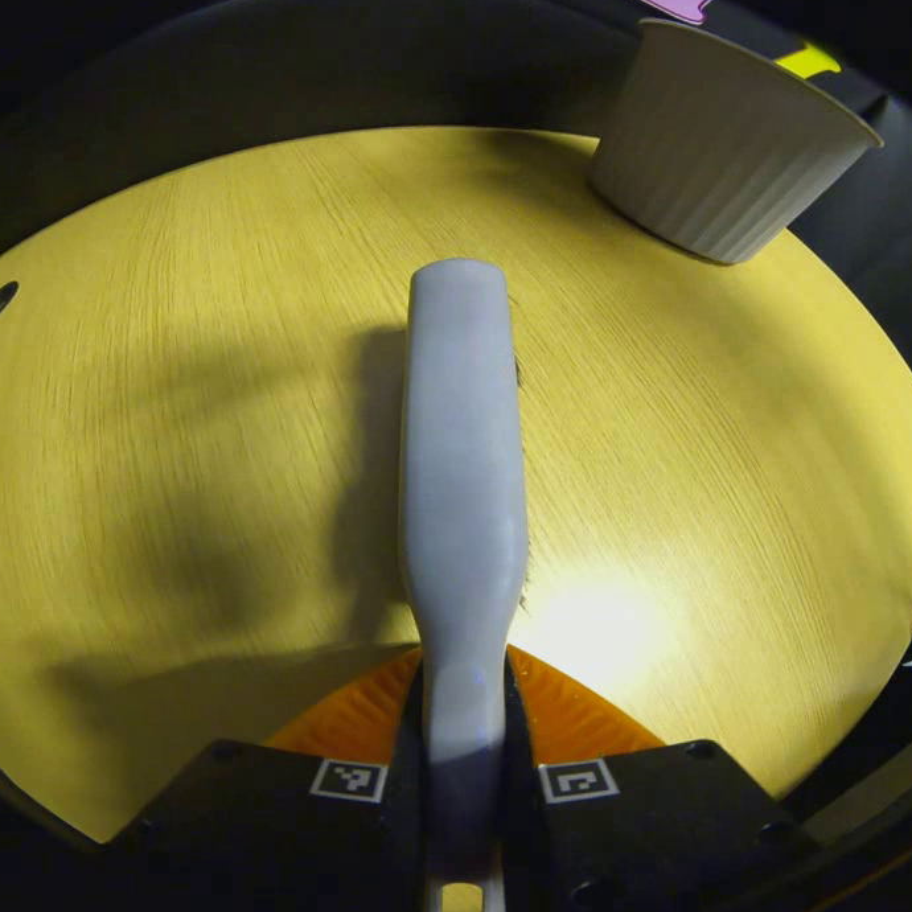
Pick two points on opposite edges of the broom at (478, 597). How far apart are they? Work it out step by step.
True size ≈ 2.9 cm
Edges: (410, 601), (520, 595)
Size in pixels = √((520 - 410)² + (601 - 595)²) = 110 px
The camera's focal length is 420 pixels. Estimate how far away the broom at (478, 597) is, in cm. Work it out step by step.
Depth = focal length · true size / size in pixels = 420 · 2.9 / 110 = 11.1 cm
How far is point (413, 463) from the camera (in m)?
0.115
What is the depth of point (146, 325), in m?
0.170
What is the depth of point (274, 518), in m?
0.156
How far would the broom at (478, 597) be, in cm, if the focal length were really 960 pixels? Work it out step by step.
Depth = focal length · true size / size in pixels = 960 · 2.9 / 110 = 25.3 cm
